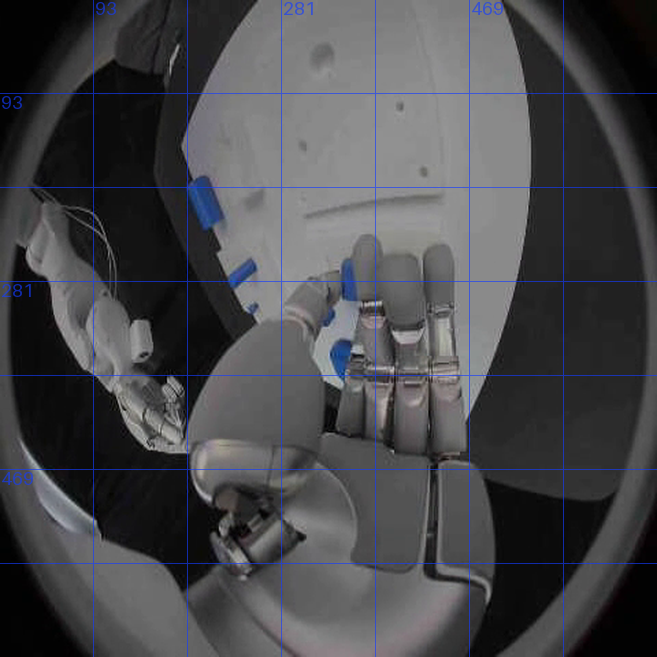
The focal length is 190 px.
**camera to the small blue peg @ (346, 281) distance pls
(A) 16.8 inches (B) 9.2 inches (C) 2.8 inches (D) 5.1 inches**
D

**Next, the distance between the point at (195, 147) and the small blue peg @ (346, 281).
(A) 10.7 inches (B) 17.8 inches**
A

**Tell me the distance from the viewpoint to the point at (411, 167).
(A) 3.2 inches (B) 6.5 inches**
A

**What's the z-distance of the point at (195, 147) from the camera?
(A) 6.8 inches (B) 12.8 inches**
A

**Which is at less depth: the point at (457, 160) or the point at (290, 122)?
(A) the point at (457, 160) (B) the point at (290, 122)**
A

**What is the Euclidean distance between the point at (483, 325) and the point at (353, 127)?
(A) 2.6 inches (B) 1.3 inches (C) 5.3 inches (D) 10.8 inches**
C

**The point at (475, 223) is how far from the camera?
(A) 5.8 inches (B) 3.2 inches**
B

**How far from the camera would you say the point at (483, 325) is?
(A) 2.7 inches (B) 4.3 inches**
B

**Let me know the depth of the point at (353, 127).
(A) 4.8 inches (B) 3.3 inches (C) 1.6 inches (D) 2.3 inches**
B

